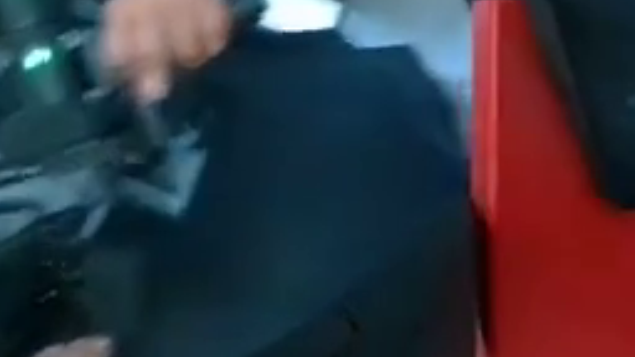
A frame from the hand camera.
(1) Range to pixel (442, 276), in m? Answer in a sentence.
Solution: Its depth is about 0.083 meters.
(2) camera to pixel (596, 149) distance pls
Report lengths in m. Tell me briefly.
Solution: Roughly 0.086 meters.
(3) How far off is pixel (579, 326) from whoever took this picture, in m? Tell me briefly.
Solution: Close to 0.095 meters.
(4) From pixel (596, 149), how far is pixel (527, 127), in m? Answer in a sentence.
Solution: It's about 0.009 meters.
(5) how far away is pixel (527, 127) from the camera in this shot
Report lengths in m. Tell me briefly.
Solution: Looks like 0.090 meters.
(6) Give me the depth of pixel (477, 268). Report lengths in m. Answer in a sentence.
Solution: It's 0.096 meters away.
